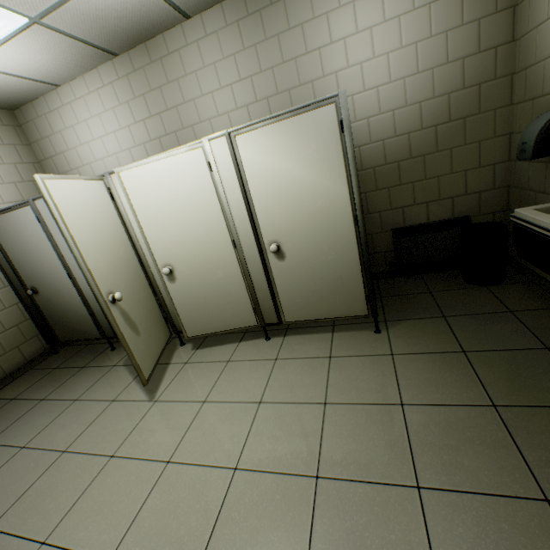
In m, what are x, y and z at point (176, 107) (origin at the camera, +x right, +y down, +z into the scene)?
(-1.20, -2.03, 3.34)

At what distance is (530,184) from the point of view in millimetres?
2500

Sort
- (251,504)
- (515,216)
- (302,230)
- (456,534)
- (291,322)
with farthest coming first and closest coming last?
(291,322), (302,230), (515,216), (251,504), (456,534)

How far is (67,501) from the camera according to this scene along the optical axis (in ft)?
5.73

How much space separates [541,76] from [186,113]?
134 inches

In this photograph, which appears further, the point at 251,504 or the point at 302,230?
the point at 302,230

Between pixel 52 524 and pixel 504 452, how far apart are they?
2551 mm

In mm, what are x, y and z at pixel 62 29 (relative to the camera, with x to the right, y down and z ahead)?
(-1993, -2298, 2576)

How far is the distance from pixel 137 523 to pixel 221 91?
384 cm

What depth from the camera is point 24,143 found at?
398 centimetres

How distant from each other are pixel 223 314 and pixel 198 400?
2.74ft

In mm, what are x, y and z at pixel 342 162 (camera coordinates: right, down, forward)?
(503, -836, 2049)

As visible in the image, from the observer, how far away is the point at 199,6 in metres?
2.77

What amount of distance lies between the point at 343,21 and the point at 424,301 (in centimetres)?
285

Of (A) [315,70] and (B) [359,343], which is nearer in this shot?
(B) [359,343]

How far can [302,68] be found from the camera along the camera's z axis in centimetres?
287

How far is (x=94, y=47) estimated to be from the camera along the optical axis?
9.78 ft

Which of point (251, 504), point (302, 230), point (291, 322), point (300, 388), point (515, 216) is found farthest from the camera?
point (291, 322)

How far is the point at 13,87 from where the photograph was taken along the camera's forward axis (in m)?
3.30

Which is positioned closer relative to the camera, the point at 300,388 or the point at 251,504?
the point at 251,504

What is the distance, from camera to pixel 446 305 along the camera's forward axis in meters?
2.66

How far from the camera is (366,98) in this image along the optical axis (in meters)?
2.84

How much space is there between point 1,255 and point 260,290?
11.0 ft
